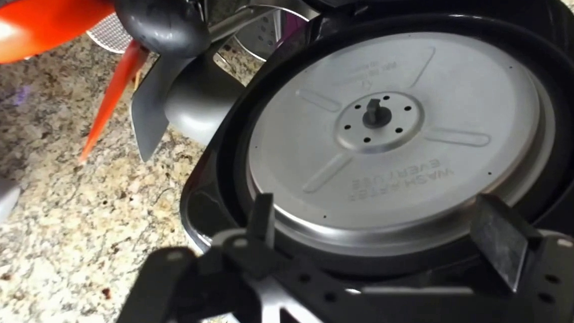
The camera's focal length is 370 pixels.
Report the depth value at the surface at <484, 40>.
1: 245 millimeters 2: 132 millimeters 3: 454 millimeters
1
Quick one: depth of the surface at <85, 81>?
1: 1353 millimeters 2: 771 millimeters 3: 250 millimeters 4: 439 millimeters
4
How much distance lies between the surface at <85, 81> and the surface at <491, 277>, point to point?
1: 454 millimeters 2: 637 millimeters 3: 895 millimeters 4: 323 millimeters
1
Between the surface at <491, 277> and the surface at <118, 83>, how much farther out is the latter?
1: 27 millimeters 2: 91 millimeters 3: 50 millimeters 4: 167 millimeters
4
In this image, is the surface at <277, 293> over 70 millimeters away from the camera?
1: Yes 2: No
1
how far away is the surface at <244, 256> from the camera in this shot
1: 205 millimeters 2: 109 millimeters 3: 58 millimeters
2
